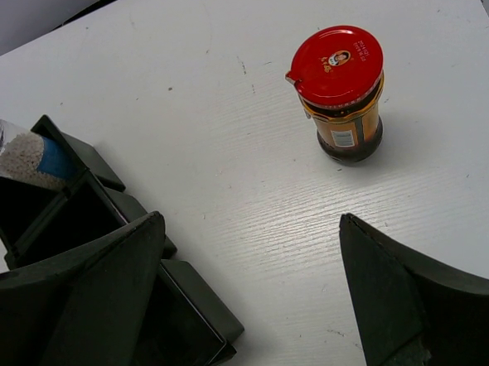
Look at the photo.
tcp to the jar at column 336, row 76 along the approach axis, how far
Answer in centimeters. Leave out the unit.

12.2

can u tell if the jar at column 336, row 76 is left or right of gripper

right

